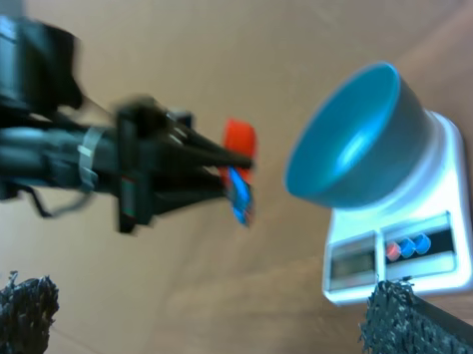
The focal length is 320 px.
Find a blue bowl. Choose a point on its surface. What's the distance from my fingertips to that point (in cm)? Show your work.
Where the fingertips would meet: pixel (214, 297), depth ~ 9.5 cm
Blue bowl: pixel (369, 148), depth ~ 27.9 cm
Forward = object depth - fingertip depth = 27.9 - 9.5 = 18.4 cm
Right of the fingertips ~ 13.4 cm
Down from the fingertips ~ -6.1 cm
Distance = sqrt(forward**2 + right**2 + down**2) = sqrt(18.4**2 + 13.4**2 + (-6.1)**2) = 23.6 cm
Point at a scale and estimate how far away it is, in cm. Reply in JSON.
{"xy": [400, 238], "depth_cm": 28.9}
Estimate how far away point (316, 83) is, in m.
0.65
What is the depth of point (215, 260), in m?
0.75
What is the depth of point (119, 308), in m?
0.92
